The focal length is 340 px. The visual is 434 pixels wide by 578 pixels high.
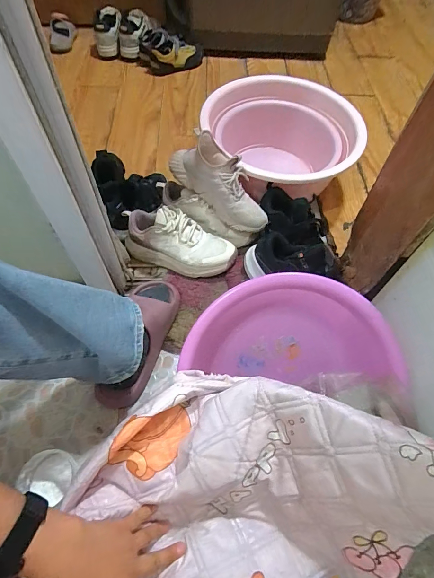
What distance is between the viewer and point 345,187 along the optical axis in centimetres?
92.3

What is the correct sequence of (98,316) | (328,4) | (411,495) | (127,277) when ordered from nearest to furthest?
(411,495), (98,316), (127,277), (328,4)

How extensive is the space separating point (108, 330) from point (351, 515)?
39.1 cm

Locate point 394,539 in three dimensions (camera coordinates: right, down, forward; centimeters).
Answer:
(20.8, 29.4, 40.3)

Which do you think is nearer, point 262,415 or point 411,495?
point 411,495

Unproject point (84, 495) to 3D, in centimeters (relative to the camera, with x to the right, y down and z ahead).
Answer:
(-17.4, 27.2, 45.3)

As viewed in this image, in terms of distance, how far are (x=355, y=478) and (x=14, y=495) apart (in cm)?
34.8

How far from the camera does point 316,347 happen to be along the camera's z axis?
61.7cm

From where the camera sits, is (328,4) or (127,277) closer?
(127,277)

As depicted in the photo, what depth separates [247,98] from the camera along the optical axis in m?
0.899

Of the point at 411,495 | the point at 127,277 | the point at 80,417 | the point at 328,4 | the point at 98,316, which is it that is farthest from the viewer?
the point at 328,4

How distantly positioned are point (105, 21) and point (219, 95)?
0.653 m

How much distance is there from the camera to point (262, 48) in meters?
1.257

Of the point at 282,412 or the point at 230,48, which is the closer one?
the point at 282,412

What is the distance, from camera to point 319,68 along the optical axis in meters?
1.273

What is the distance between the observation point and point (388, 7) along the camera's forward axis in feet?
5.323

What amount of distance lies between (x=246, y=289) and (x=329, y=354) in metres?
0.211

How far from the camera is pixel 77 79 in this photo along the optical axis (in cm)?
113.9

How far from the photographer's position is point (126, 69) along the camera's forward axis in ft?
3.877

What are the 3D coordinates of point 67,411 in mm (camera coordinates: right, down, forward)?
(-273, 224, 629)

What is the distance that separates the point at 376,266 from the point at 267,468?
0.368 metres

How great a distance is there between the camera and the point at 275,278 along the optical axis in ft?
1.706

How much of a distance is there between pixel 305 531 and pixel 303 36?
1453mm
